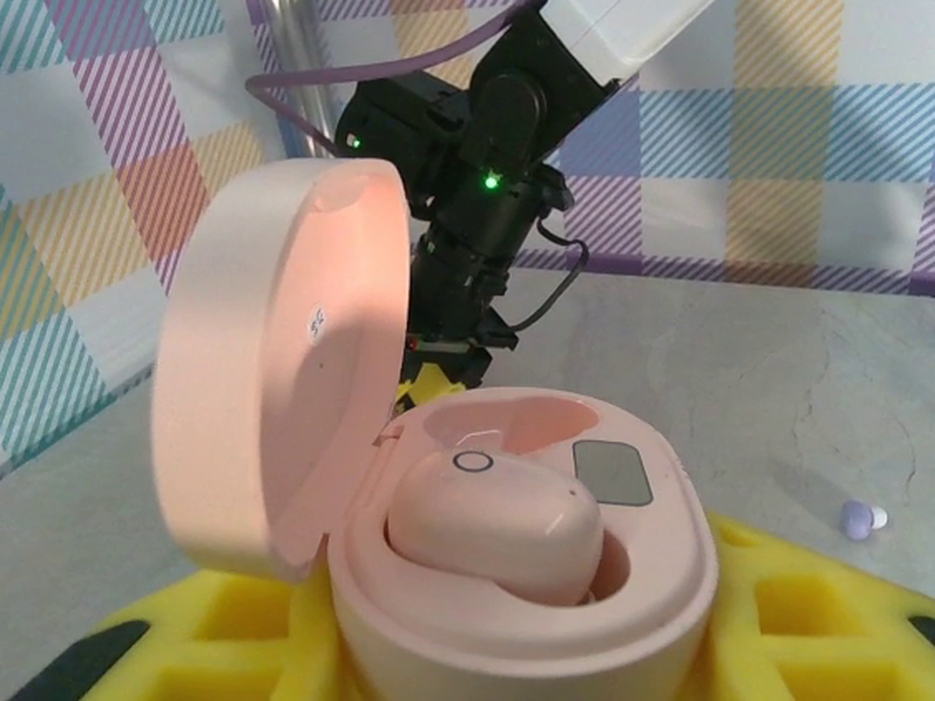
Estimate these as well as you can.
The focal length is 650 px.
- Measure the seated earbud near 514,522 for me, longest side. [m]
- 0.021 metres.
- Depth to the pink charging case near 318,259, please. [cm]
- 7.9 centimetres.
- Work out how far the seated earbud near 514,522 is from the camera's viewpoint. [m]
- 0.060 metres.
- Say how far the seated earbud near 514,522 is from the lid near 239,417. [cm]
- 2.6 centimetres.
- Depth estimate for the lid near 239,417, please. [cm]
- 4.9 centimetres.
